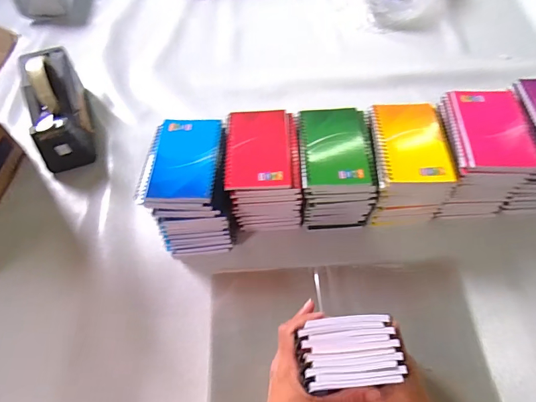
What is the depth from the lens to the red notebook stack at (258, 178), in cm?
55.7
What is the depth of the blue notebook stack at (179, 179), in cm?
53.7
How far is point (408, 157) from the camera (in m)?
0.50
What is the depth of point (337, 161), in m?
0.51
